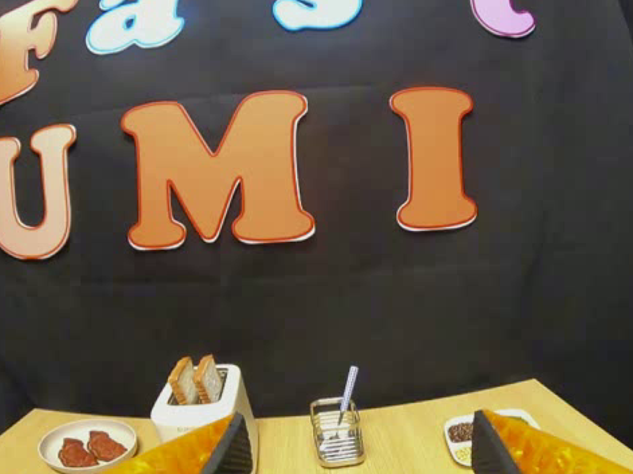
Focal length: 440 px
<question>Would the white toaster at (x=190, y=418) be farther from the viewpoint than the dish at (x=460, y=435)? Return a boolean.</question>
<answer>false</answer>
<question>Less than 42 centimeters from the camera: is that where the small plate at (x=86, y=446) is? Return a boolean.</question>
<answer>false</answer>
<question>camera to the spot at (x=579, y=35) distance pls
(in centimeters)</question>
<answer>~77.8 centimeters</answer>
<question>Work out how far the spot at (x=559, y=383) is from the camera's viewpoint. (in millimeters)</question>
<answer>~797 millimeters</answer>
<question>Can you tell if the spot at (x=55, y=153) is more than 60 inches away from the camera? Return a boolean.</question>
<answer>false</answer>
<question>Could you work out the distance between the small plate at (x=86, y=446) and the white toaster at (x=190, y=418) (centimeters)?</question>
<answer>~32.9 centimeters</answer>
